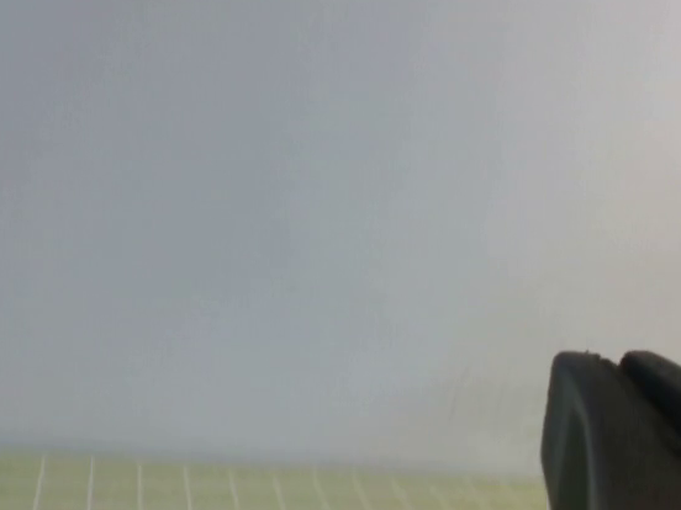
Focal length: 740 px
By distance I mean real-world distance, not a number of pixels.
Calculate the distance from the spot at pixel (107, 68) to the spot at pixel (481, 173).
approximately 362 mm
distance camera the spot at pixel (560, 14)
approximately 704 mm
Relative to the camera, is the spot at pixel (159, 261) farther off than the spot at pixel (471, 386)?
no
